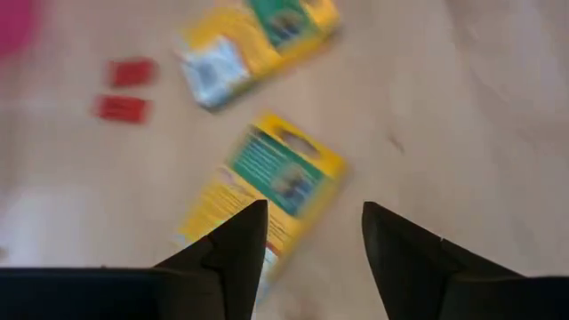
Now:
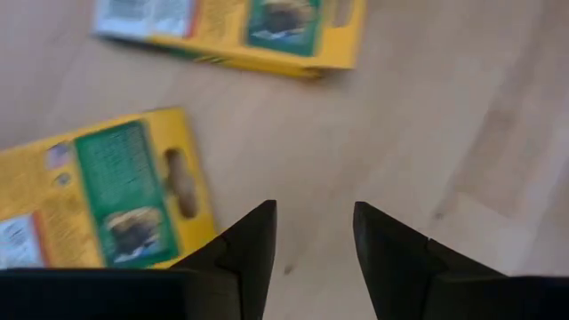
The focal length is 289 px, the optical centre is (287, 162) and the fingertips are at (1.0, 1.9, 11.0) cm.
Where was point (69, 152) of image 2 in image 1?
[234, 175]
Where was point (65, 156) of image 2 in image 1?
[234, 177]
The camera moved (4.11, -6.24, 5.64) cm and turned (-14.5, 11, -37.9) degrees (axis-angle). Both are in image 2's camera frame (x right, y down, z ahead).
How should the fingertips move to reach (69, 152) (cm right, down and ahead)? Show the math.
In image 1: (234, 175)
Lens distortion: small
With the camera's turn undone = (234, 175) rotated by (14.5, -11, 37.9) degrees = (203, 47)
Disparity in x = 203 - 69 = 134 px
Pixels from centre = 203 - 287 = -84 px
Depth = (focal length * move right - pixels from centre * move ahead) / disparity = (289 * 4.11 - (-84) * 5.64) / 134 = (1187.79 - (-473.76)) / 134 = 1661.55 / 134 = 12.4 cm
Right of the camera: about -9.5 cm
Down from the camera: about -0.5 cm
From the fingertips = (right, down, depth) - fingertips = (-9.5, -0.5, 12.4) - (1.0, 1.9, 11.0) = (-10.5, -2.4, 1.4) cm
Would closing now pinch that exact spot? no
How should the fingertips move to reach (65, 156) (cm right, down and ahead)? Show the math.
In image 1: (234, 177)
Lens distortion: small
With the camera's turn undone = (234, 177) rotated by (14.5, -11, 37.9) degrees = (202, 49)
Disparity in x = 202 - 65 = 137 px
Pixels from centre = 202 - 287 = -85 px
Depth = (focal length * move right - pixels from centre * move ahead) / disparity = (289 * 4.11 - (-85) * 5.64) / 137 = (1187.79 - (-479.4)) / 137 = 1667.19 / 137 = 12.2 cm
Right of the camera = (x - centre x) * depth / focal length = (65 - 287) * 12.2 / 289 = -9.4 cm
Down from the camera = (y - centre y) * depth / focal length = (156 - 162) * 12.2 / 289 = -0.3 cm
From the fingertips = (right, down, depth) - fingertips = (-9.4, -0.3, 12.2) - (1.0, 1.9, 11.0) = (-10.4, -2.2, 1.2) cm
Would closing now pinch that exact spot? no
